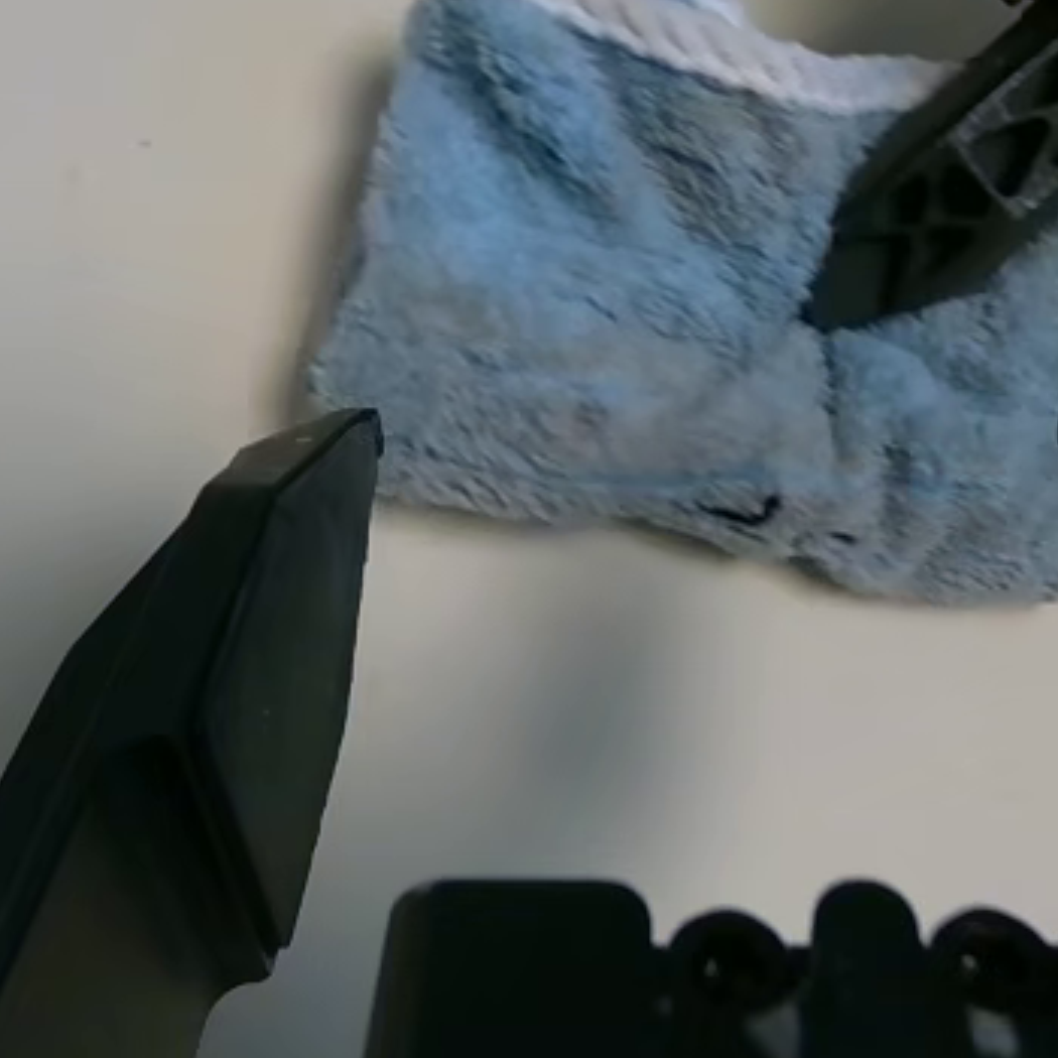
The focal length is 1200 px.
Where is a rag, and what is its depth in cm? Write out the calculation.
Pixel: (612, 170)
Endpoints: (741, 552), (840, 57)
Span in the image = √((840 - 741)² + (552 - 57)²) = 505 px
True span ≈ 9.4 cm
Distance from the camera = focal length × true span / span in the image = 1200 × 9.4 / 505 = 22.3 cm
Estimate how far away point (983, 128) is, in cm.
20.7
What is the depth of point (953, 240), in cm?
21.2
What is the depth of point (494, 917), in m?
0.060
